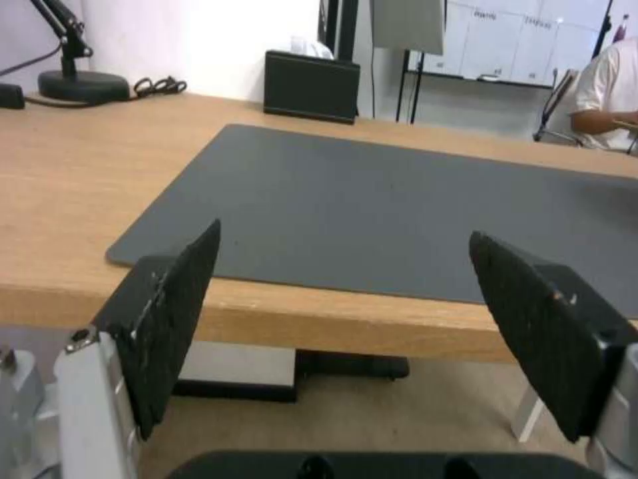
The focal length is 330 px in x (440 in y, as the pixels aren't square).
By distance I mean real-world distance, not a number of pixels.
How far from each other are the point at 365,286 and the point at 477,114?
3259 millimetres

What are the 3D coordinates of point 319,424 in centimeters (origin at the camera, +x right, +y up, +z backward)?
(0.3, -47.0, -109.7)

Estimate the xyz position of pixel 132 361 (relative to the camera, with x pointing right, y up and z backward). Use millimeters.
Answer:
(-44, -21, -75)

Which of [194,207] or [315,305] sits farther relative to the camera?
[194,207]

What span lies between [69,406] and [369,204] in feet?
1.09

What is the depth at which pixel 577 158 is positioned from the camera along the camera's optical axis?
0.77m

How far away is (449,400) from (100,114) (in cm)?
126.2

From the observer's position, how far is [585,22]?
271.9 cm

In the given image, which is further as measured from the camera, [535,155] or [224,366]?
[224,366]

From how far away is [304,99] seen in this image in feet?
2.32

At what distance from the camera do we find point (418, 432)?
1.11 meters

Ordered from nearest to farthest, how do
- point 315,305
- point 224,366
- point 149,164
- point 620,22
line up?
point 315,305
point 149,164
point 224,366
point 620,22

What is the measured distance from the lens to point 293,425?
1083 mm

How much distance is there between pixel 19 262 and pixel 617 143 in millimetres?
2330

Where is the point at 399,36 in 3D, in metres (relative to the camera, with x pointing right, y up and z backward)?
(0.469, 0.882, -1.879)

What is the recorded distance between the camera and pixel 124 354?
7.5cm

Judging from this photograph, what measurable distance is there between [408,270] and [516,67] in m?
3.19

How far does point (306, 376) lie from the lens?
4.075 ft

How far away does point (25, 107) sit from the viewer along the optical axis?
0.52 meters

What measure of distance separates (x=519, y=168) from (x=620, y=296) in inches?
14.02

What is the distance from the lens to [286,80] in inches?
27.17

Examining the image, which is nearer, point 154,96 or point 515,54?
point 154,96

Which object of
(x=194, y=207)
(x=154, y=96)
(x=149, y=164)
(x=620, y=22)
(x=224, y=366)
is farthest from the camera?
(x=620, y=22)
